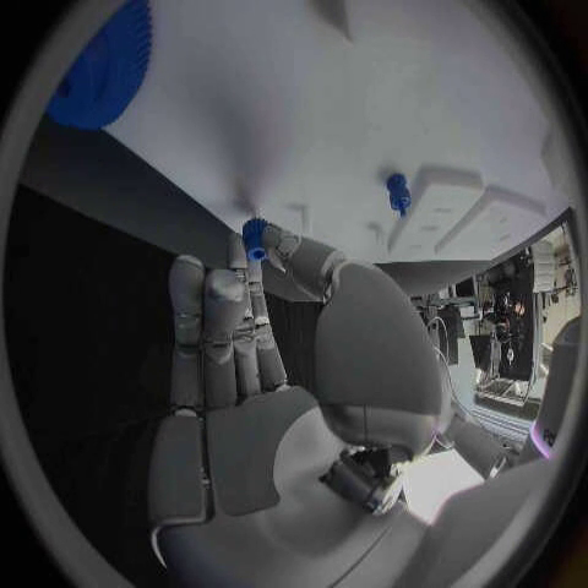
Q1. Is pixel [271, 177] more in the foreground than pixel [392, 213]?
A1. Yep.

Q2. Is pixel [281, 211] more in the foreground than pixel [158, 162]?
A2. Nope.

Q3. Is pixel [350, 208] more in the foreground than pixel [203, 185]?
A3. Nope.

